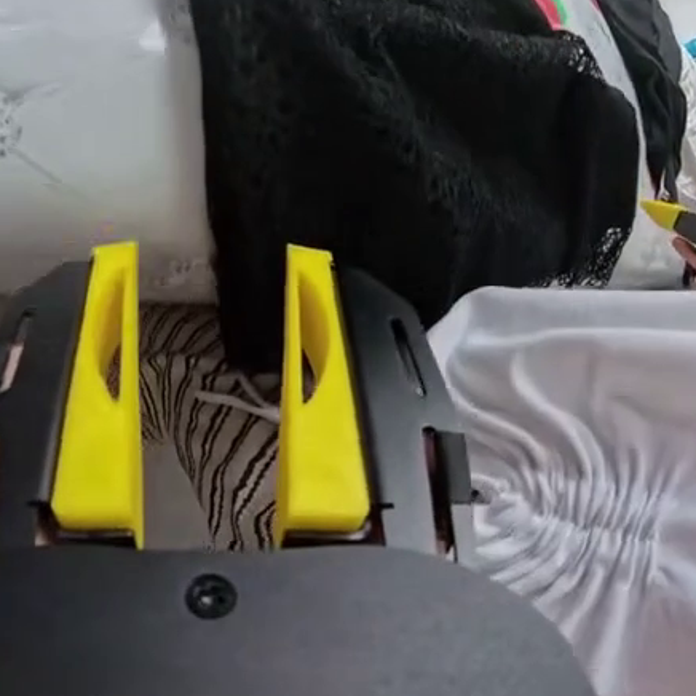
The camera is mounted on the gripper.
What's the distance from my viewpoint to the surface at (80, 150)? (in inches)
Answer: 5.7
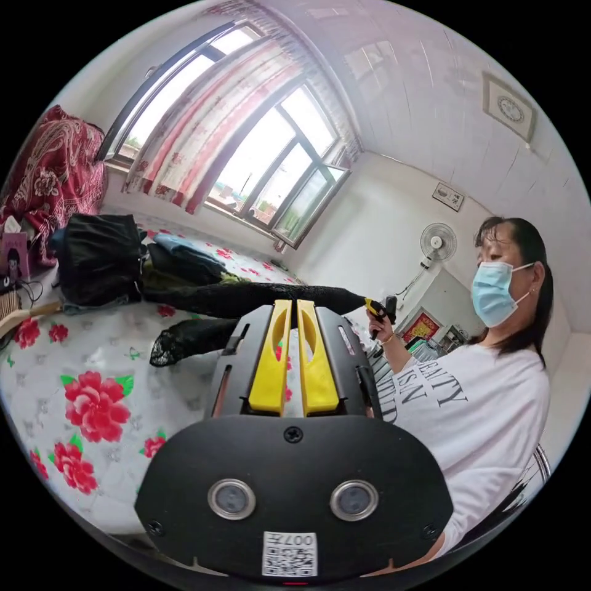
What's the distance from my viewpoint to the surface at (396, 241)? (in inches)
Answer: 82.5
